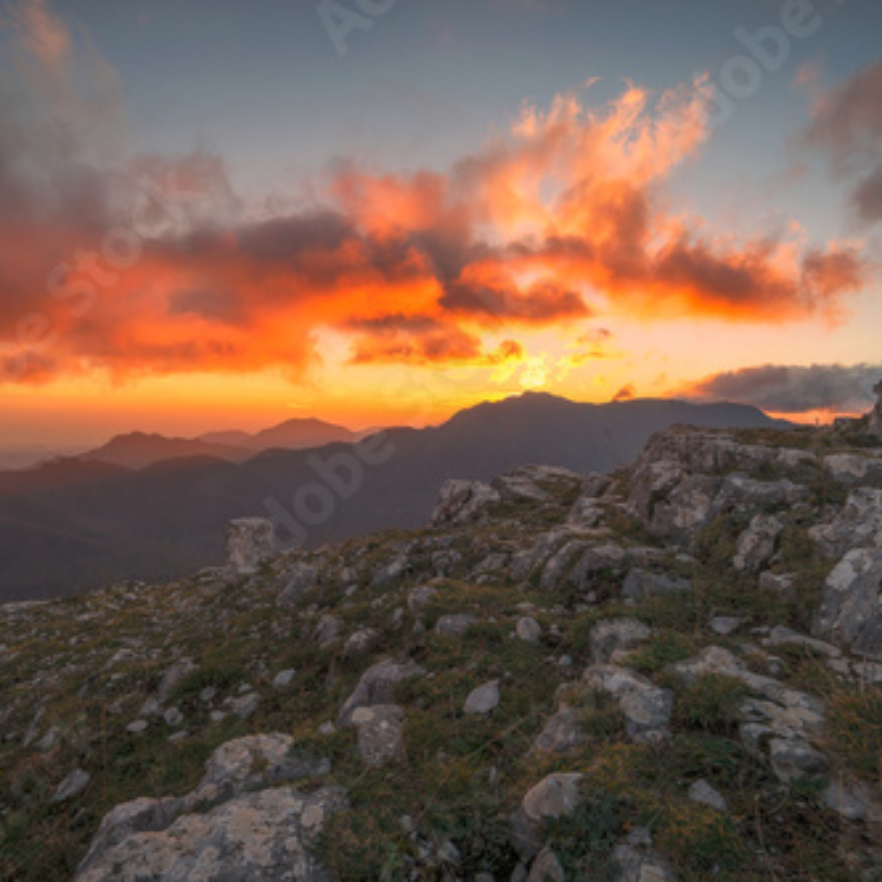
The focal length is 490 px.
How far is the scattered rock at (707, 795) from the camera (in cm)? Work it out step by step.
Opposite edges: (689, 783), (725, 811)
Real size ≈ 41.5 cm
Size in pixels = √((725 − 689)² + (811 − 783)²) = 46 px
Depth = focal length × real size / size in pixels = 490 × 41.5 / 46 = 442.1 cm
